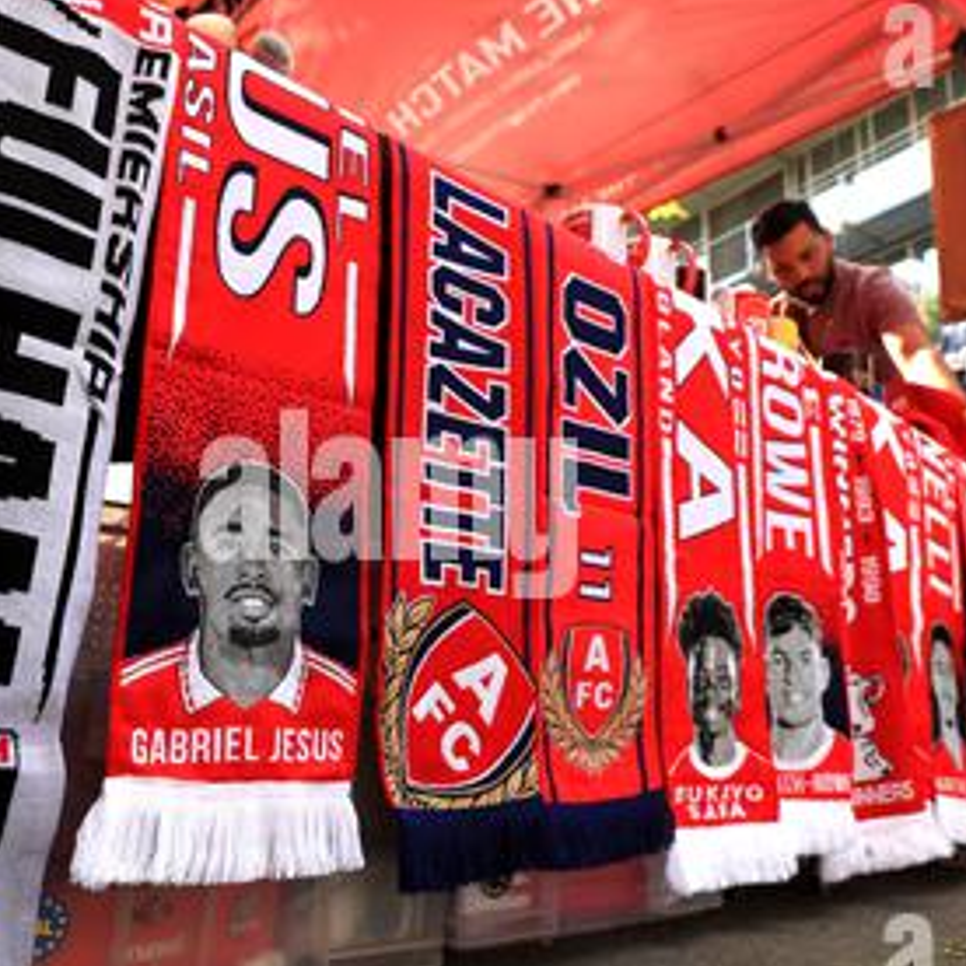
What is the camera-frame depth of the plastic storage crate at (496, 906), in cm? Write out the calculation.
Edge pixels: (448, 922), (557, 906)
Physical size parallel to the image plane ≈ 14.1 cm
Apparent size = √((557 − 448)² + (922 − 906)²) = 110 px
Focal length ≈ 920 px
Distance from the camera = focal length × physical size ÷ apparent size = 920 × 14.1 ÷ 110 = 117.9 cm
